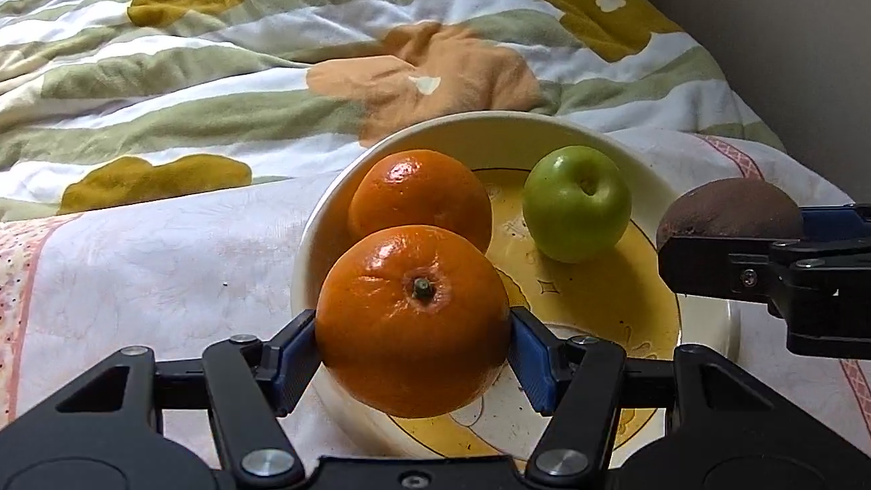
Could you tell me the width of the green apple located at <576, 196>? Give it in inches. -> About 2.0 in
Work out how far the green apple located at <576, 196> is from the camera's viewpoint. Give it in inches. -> About 8.2 in
